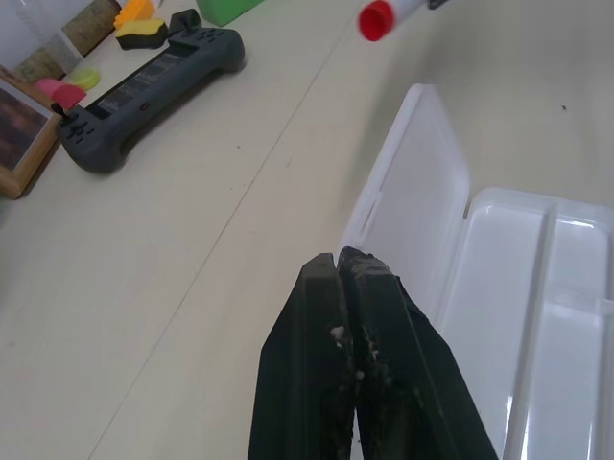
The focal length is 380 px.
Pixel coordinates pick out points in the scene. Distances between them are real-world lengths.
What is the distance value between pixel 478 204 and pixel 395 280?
0.205 m

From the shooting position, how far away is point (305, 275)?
0.259 ft

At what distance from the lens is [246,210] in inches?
12.06

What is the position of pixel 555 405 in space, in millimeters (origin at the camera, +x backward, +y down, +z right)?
(-183, 85, 122)

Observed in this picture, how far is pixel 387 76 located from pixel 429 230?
0.204m

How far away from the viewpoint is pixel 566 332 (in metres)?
0.199

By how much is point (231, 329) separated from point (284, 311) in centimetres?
19.0

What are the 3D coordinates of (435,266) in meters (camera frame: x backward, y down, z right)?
(-0.226, 0.020, 0.077)

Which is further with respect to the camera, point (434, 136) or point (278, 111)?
point (278, 111)

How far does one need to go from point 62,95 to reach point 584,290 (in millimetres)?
583

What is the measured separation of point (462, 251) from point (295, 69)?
271 mm

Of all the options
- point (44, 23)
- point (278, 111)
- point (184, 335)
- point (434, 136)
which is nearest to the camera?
point (434, 136)

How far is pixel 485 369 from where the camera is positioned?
0.652ft

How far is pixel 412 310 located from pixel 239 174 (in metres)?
0.282

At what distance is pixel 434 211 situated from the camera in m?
0.217

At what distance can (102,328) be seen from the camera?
0.277 m

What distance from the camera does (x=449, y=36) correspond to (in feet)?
1.187

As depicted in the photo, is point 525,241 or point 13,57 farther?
point 13,57

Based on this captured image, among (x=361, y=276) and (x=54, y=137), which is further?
(x=54, y=137)

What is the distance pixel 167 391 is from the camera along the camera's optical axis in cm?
23.9

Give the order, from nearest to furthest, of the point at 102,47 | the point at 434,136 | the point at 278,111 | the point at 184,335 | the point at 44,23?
the point at 434,136 < the point at 184,335 < the point at 278,111 < the point at 44,23 < the point at 102,47

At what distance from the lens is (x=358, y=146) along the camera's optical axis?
0.315 m

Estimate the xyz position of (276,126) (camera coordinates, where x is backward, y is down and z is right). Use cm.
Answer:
(-35.7, -10.1, -2.7)
